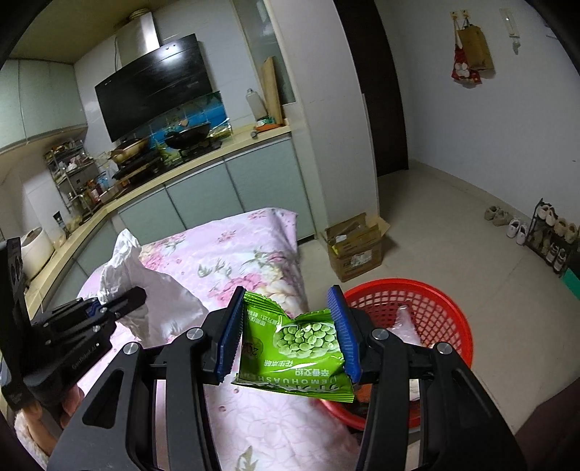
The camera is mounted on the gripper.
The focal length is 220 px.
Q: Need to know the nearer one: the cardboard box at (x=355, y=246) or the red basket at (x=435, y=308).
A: red basket
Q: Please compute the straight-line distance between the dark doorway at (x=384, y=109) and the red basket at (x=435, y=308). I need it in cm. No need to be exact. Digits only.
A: 211
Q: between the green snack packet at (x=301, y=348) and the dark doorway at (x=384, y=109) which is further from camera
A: dark doorway
